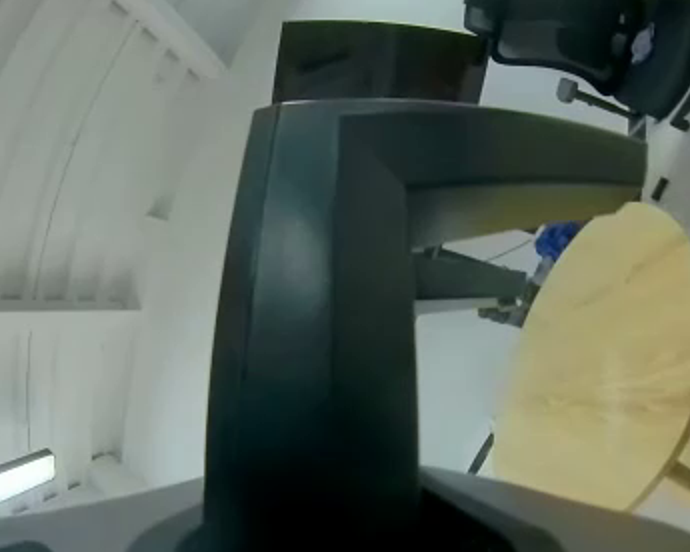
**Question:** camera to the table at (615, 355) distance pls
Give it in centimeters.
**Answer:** 30

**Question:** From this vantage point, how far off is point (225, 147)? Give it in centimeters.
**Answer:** 168

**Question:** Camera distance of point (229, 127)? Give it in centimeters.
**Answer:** 169

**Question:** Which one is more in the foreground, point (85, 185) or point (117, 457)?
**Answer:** point (85, 185)

